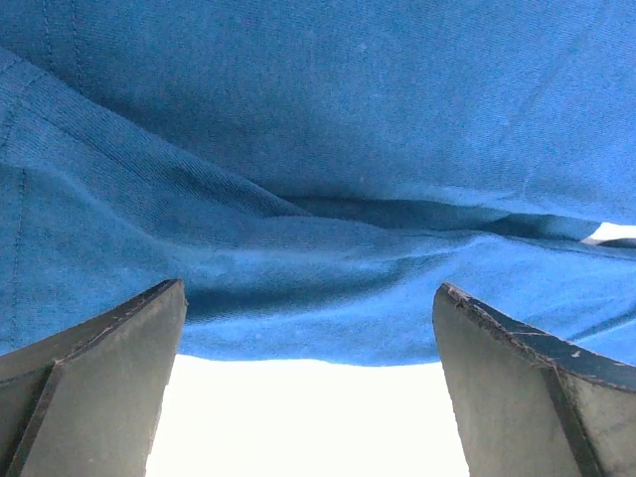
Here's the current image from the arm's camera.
Question: Compute the depth of pixel (633, 30) in camera coordinates. [inches] A rough figure will do.
Answer: Approx. 7in.

Question: For this image, determine the depth of pixel (366, 79). [inches] A rough figure will do.
Answer: Approx. 6in.

Question: What distance separates pixel (259, 142) from the camera? [inches] A rough figure will do.
Answer: Approx. 6in.

Question: camera to pixel (43, 252) distance pls
[inches] A rough figure will do.
Answer: Approx. 6in.

Question: Relative to the camera, is pixel (38, 276) farther off than pixel (229, 314)? Write 1 for yes and 0 for no.
Answer: 0

